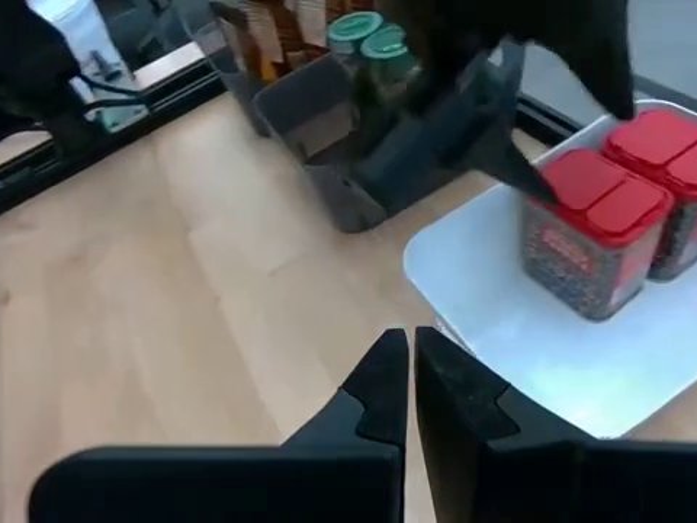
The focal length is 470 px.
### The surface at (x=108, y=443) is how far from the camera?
That's 333 millimeters.

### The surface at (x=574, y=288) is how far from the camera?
That's 282 millimeters.

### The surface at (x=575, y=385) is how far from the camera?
That's 269 millimeters.

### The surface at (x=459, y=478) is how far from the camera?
That's 66 millimeters.

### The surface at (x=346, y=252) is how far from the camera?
That's 383 millimeters.

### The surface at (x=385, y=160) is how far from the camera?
That's 179 millimeters.

